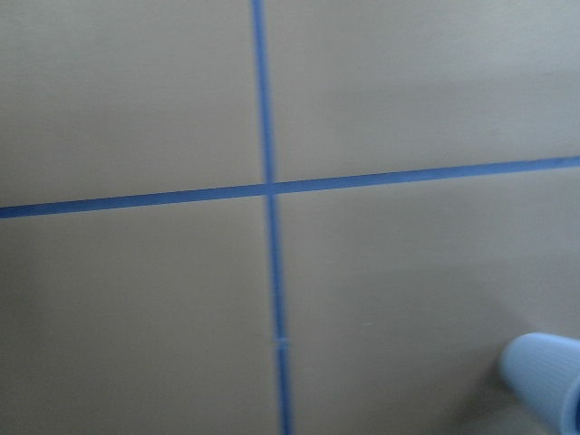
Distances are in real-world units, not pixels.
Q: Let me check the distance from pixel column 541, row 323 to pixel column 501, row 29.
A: ~266 mm.
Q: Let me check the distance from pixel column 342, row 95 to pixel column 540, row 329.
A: ~273 mm.
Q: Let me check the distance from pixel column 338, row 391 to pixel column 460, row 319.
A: ~125 mm.
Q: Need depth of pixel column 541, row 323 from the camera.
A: ~373 mm.
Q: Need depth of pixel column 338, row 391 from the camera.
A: ~368 mm.
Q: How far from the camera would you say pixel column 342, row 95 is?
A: ~376 mm.
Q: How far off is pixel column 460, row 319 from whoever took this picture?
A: ~372 mm.
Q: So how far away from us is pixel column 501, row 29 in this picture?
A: ~380 mm.
